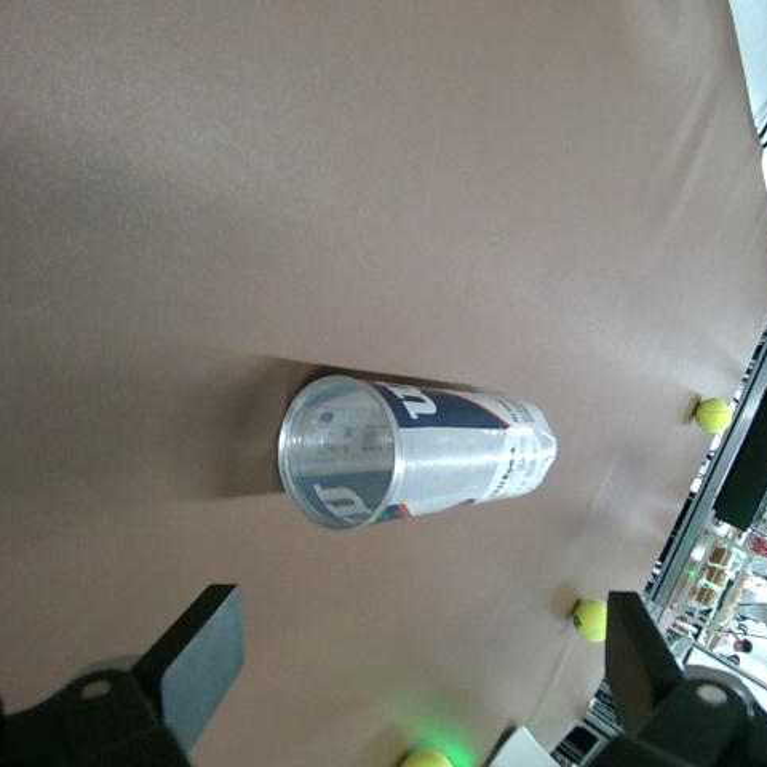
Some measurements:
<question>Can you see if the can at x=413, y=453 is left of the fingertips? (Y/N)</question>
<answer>Y.</answer>
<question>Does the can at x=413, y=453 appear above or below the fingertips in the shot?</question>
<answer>In the shot, the can at x=413, y=453 is above the fingertips.</answer>
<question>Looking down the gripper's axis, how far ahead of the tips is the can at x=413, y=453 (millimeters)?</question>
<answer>It's 149 millimeters.</answer>
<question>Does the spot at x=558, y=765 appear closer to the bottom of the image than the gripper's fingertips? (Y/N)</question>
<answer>Y.</answer>
